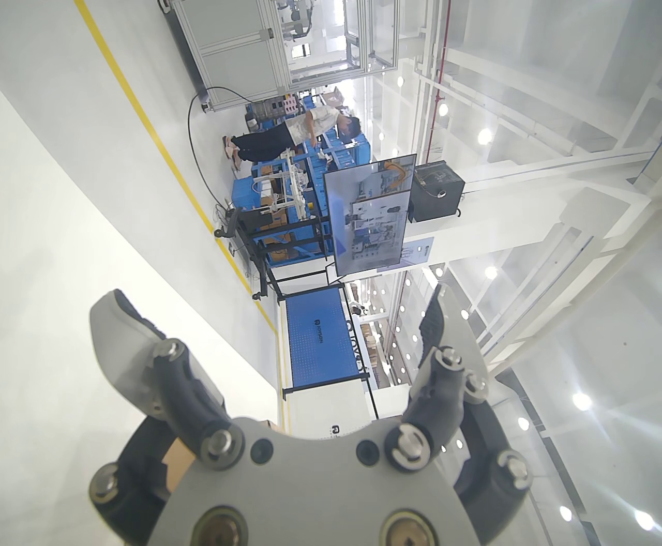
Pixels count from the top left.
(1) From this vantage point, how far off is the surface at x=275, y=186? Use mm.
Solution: The surface at x=275, y=186 sits about 2886 millimeters away.
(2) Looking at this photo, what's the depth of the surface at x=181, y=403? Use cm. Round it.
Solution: About 7 centimeters from the camera.
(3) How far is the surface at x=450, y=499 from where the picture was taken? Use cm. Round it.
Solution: About 5 centimeters from the camera.
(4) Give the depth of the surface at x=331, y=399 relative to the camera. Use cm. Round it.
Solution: 306 centimeters or so.
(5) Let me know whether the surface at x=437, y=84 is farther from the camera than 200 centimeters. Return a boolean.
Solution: true
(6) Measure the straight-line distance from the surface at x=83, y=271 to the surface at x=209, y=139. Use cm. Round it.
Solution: Looks like 269 centimeters.
